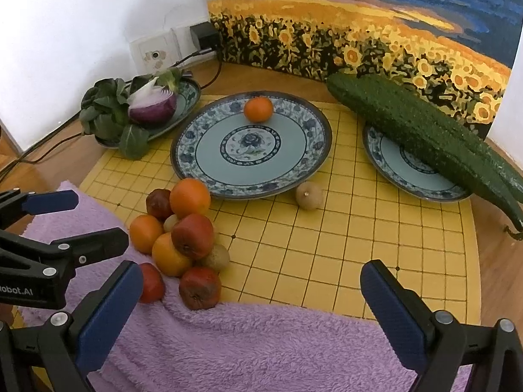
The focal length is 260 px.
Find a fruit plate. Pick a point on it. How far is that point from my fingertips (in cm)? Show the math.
Where the fingertips would meet: at (255, 258), depth ≈ 12.9 cm
Fruit plate: at (244, 160), depth ≈ 27.7 cm
Forward = object depth − fingertip depth = 27.7 − 12.9 = 14.8 cm
Right of the fingertips ≈ -1.1 cm
Down from the fingertips ≈ -6.3 cm
Straight-line distance = √(forward² + right² + down²) = √(14.8² + (-1.1)² + (-6.3)²) = 16.1 cm
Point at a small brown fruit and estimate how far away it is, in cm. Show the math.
Location: (308, 193)
Edges: (295, 195), (323, 195)
Size in the image = 323 − 295 = 28 px
Actual size ≈ 2.5 cm
Depth = focal length × actual size / size in the image = 260 × 2.5 / 28 = 23.2 cm
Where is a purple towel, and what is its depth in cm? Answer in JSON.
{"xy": [232, 378], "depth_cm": 14.1}
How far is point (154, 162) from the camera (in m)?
0.31
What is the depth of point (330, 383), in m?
0.13
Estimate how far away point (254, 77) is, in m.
0.42
